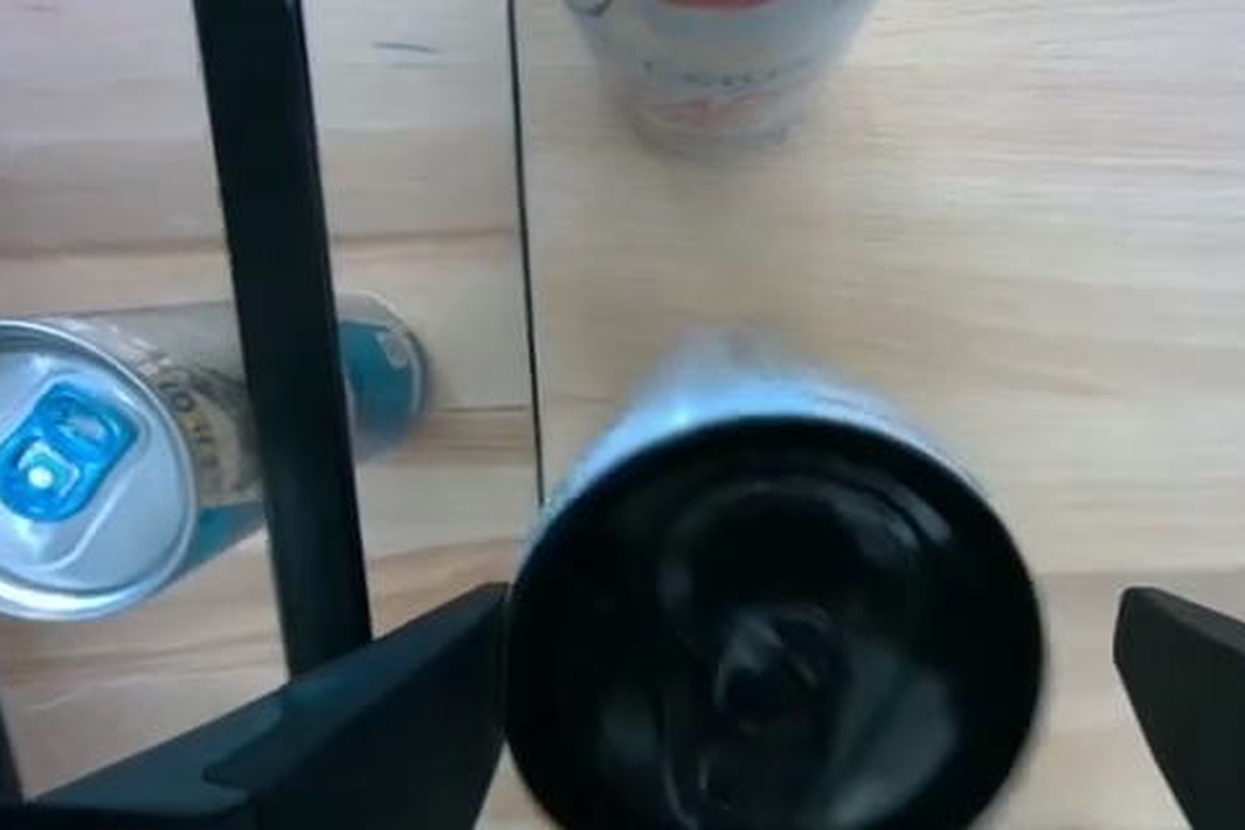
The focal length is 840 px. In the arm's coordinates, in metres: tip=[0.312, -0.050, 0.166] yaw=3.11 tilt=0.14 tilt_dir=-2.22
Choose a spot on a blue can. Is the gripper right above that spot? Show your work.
Blue can: pixel (66, 468)
Spot straight below the gripper: (824, 620)
Error right in the image ~ -0.122 m
Error up in the image ~ 0.013 m
Image right, in the arm's axes = (cos(yaw), sin(yaw)) = (cos(3.11), sin(3.11)) = (-1.000, 0.032)
Image up, in the arm's axes = (-sin(yaw), cos(yaw)) = (-0.032, -1.000)
Move = error right * image right + error up * image up = -0.122 * (-1.000, 0.032) + 0.013 * (-0.032, -1.000) = (0.122, -0.017) m
Target = tip + move = (0.312, -0.050) + (0.122, -0.017) = (0.434, -0.067) m
Distance to move = sqrt(0.122**2 + (-0.017)**2) = 0.123 m
Lined up (within 0.02 m)? 0.123 >= 0.02, so no
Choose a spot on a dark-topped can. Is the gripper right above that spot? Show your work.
Dark-topped can: pixel (779, 670)
Spot straight below the gripper: (824, 620)
Error right in the image ~ -0.008 m
Error up in the image ~ 0.001 m
Image right, in the arm's axes = (cos(yaw), sin(yaw)) = (cos(3.11), sin(3.11)) = (-1.000, 0.032)
Image up, in the arm's axes = (-sin(yaw), cos(yaw)) = (-0.032, -1.000)
Move = error right * image right + error up * image up = -0.008 * (-1.000, 0.032) + 0.001 * (-0.032, -1.000) = (0.008, -0.001) m
Target = tip + move = (0.312, -0.050) + (0.008, -0.001) = (0.320, -0.051) m
Distance to move = sqrt(0.008**2 + (-0.001)**2) = 0.008 m
Lined up (within 0.02 m)? 0.008 < 0.02, so yes
